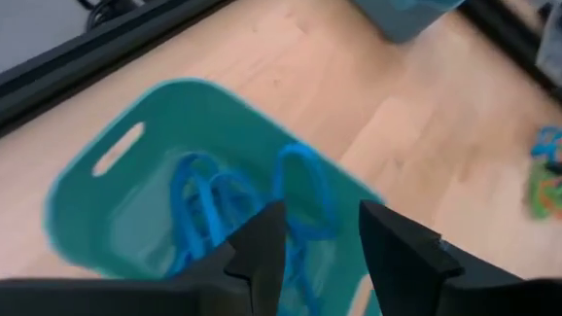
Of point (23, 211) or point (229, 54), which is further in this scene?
point (229, 54)

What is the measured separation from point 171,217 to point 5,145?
0.097 metres

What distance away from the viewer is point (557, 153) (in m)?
0.343

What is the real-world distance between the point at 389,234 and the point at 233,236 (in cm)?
3.9

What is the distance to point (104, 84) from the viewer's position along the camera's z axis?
0.692 feet

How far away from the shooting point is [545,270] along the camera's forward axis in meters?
0.278

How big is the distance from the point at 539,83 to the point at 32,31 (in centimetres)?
53.4

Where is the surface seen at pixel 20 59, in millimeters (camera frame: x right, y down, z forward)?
(-153, -58, 192)

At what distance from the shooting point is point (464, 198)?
279mm

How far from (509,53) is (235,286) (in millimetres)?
490

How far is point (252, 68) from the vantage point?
0.257 meters

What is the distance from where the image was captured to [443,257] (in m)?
0.064

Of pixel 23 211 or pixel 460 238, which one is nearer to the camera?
pixel 23 211

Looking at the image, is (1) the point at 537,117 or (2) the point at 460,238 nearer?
(2) the point at 460,238

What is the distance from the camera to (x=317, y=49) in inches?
11.46

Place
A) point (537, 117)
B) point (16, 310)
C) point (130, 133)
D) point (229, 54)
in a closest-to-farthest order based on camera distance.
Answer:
point (16, 310)
point (130, 133)
point (229, 54)
point (537, 117)

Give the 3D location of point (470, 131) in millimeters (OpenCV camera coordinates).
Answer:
(197, -27, 319)

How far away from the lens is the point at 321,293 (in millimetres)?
199

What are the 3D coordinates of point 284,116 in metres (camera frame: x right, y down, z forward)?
(0.003, -0.033, 0.249)

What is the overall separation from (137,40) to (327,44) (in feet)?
0.542

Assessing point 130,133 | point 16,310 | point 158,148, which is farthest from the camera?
point 158,148

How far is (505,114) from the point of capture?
353 mm

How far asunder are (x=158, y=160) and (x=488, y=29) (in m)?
0.434
